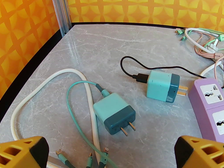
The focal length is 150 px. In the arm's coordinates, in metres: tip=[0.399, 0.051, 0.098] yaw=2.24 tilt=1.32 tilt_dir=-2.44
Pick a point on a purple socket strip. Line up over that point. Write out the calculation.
Purple socket strip: at (215, 103)
Where the gripper would land: (109, 164)
Error right in the picture ≈ 0.155 m
Error up in the picture ≈ 0.047 m
Picture right, in the arm's axes = (cos(yaw), sin(yaw)) = (cos(2.24), sin(2.24)) = (-0.620, 0.784)
Picture up, in the arm's axes = (-sin(yaw), cos(yaw)) = (-0.784, -0.620)
Move = error right · picture right + error up · picture up = 0.155 · (-0.620, 0.784) + 0.047 · (-0.784, -0.620) = (-0.133, 0.092) m
New position = tip + move = (0.399, 0.051) + (-0.133, 0.092) = (0.266, 0.143) m
Distance to move = √((-0.133)² + 0.092²) = 0.162 m
Lined up before the move (within 0.02 m)? 0.162 ≥ 0.02, so no
